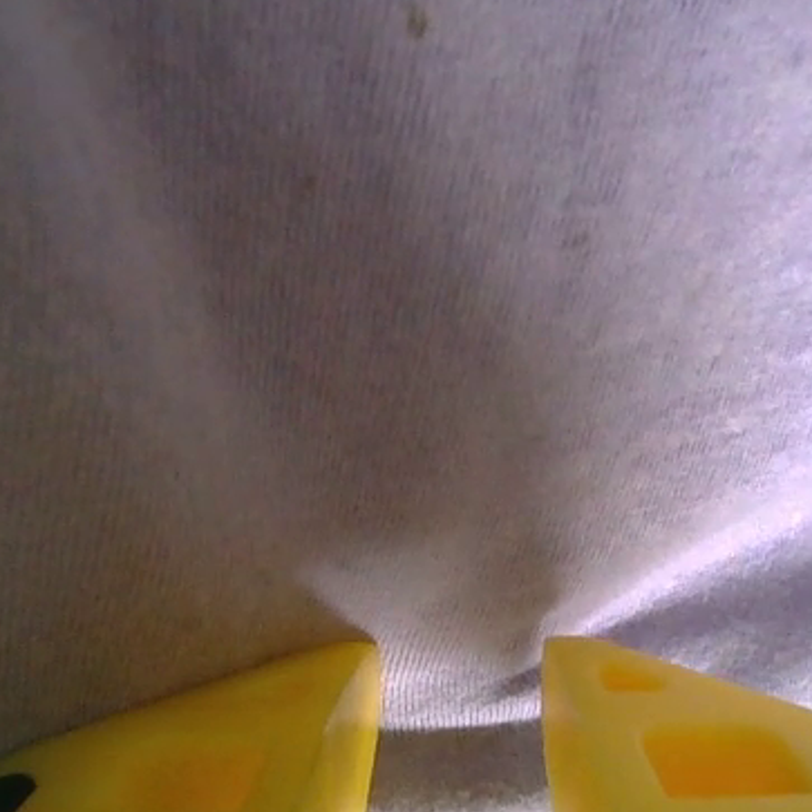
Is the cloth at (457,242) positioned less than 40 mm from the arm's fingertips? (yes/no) no
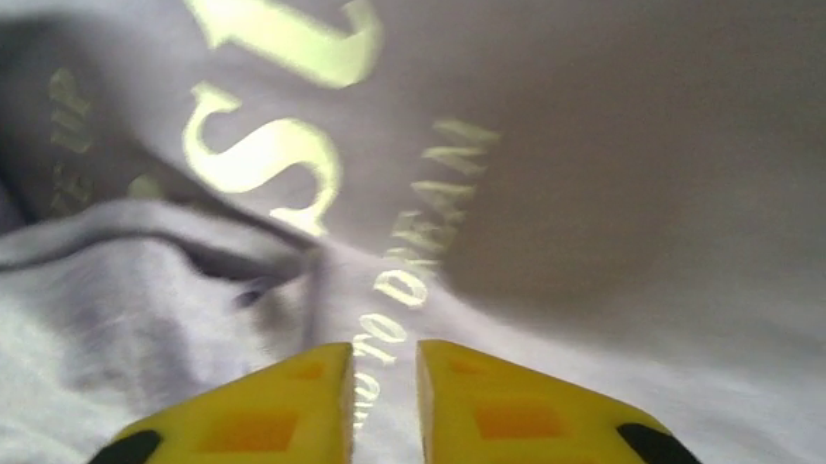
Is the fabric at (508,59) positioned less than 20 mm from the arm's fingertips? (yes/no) no
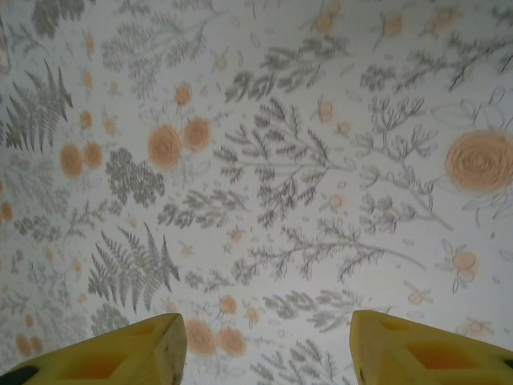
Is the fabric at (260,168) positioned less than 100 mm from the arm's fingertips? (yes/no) no
